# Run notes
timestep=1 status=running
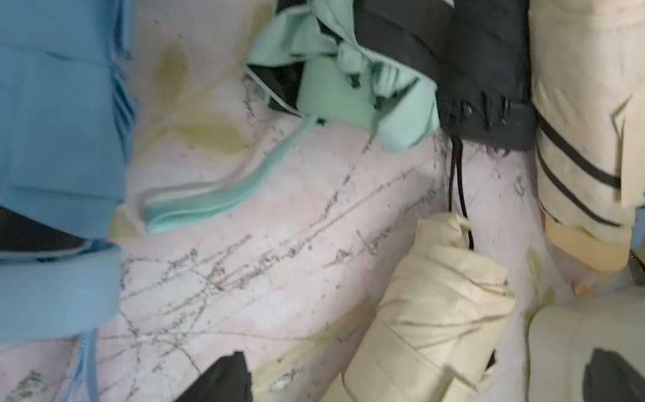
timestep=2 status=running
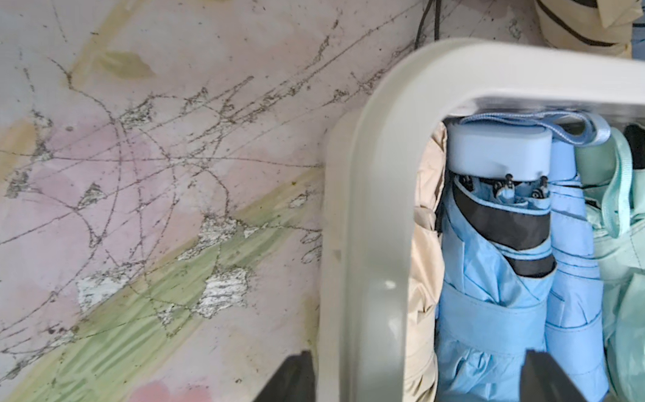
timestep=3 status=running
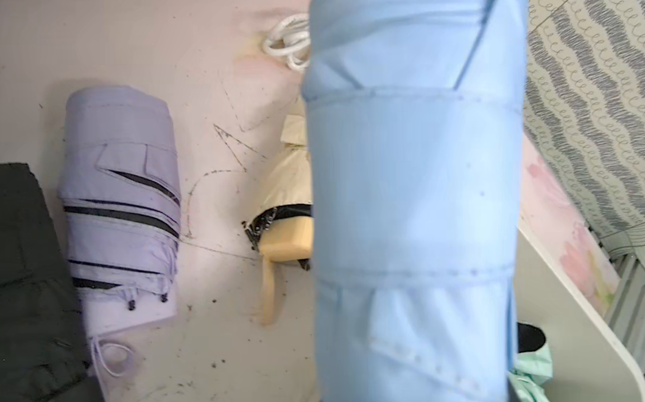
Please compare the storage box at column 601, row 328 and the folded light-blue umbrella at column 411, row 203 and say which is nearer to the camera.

folded light-blue umbrella

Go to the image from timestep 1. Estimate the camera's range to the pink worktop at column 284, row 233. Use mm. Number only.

207

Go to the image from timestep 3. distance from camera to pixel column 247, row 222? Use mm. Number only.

358

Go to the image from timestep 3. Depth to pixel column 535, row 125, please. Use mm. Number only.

672

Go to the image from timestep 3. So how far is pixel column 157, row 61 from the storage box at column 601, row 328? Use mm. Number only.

447

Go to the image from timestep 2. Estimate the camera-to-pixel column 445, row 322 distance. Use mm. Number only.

205

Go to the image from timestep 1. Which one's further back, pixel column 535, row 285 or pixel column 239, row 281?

pixel column 535, row 285

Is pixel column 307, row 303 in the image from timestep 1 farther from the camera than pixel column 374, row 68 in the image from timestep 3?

yes

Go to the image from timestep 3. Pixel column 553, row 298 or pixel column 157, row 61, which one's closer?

pixel column 553, row 298

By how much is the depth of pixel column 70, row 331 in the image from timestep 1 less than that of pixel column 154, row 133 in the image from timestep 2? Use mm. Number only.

55

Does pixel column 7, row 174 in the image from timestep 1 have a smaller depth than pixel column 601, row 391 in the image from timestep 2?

yes

